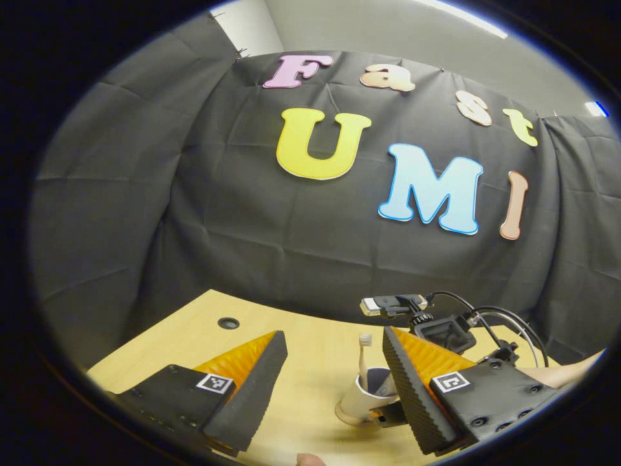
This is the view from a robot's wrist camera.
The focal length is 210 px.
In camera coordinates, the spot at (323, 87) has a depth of 742 mm.
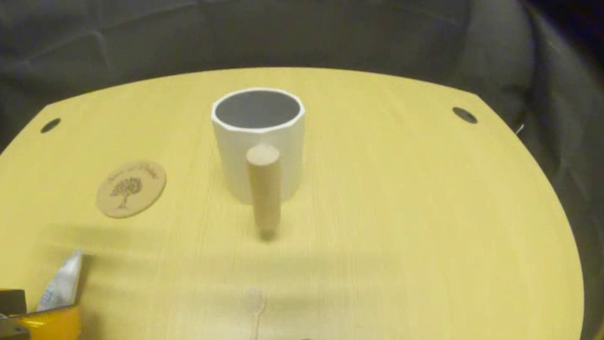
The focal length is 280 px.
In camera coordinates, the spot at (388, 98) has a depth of 461 mm.
